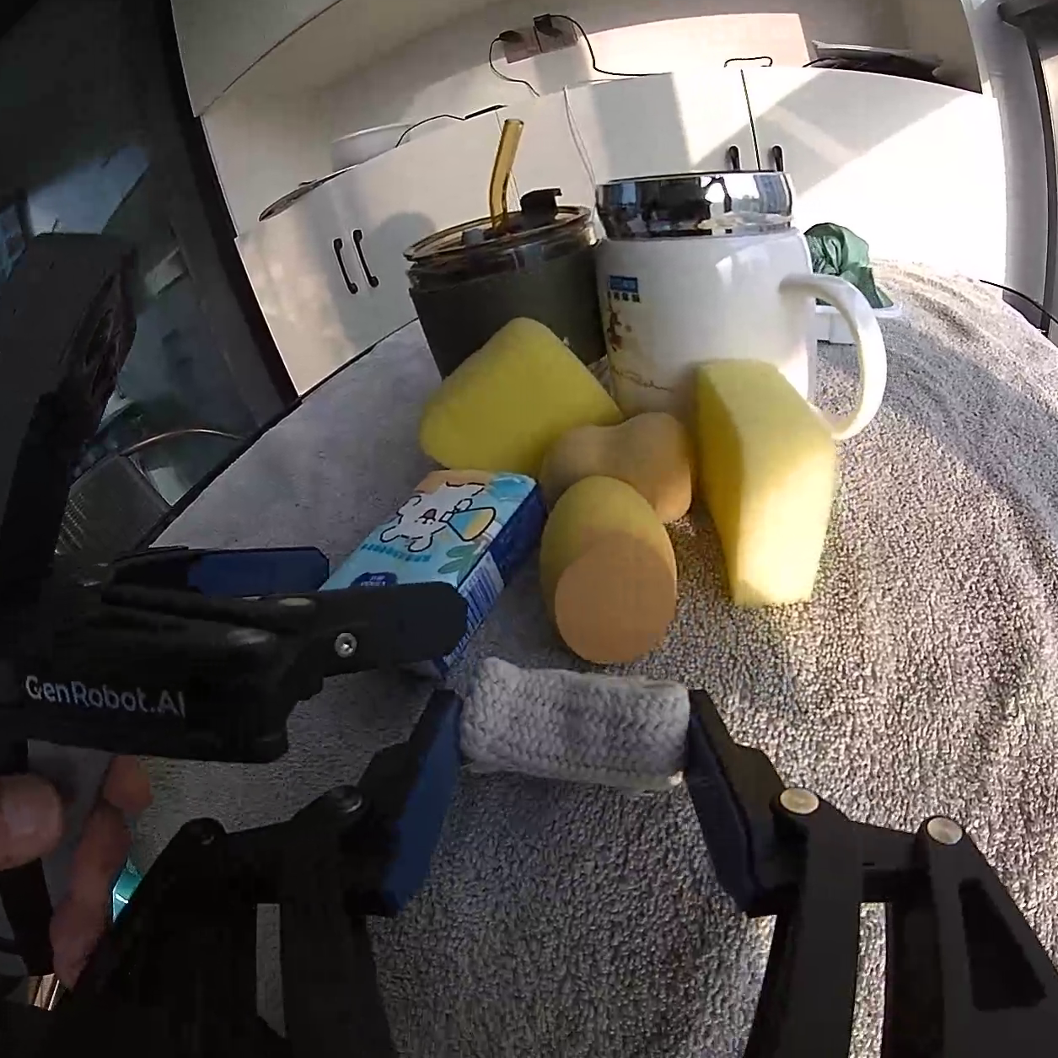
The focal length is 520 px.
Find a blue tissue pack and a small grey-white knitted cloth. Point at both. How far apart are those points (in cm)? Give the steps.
Blue tissue pack: at (465, 531), depth ≈ 16.3 cm
Small grey-white knitted cloth: at (601, 729), depth ≈ 10.4 cm
Offset in the image plane ≈ 6.0 cm
Depth offset = 16.3 − 10.4 = 5.9 cm
Straight-line distance = √(offset in the image plane² + depth offset²) = √(6.0² + 5.9²) = 8.4 cm
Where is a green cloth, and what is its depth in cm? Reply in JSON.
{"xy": [840, 254], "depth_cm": 28.6}
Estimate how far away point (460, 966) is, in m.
0.091
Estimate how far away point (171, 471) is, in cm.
159.2
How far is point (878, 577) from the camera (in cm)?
14.6
